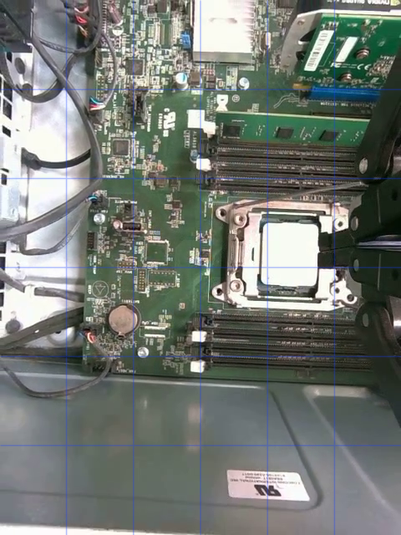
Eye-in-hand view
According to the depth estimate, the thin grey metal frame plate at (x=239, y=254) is twenty-three centimetres from the camera.
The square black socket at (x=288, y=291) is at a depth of twenty-three centimetres.
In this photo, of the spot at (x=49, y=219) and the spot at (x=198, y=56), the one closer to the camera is the spot at (x=49, y=219).
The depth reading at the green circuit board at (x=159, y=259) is twenty-four centimetres.
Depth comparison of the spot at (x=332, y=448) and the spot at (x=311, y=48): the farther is the spot at (x=311, y=48).
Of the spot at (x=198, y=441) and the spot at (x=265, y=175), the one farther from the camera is the spot at (x=265, y=175).
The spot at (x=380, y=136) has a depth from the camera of ten centimetres.
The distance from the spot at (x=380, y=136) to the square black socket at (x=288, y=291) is fifteen centimetres.
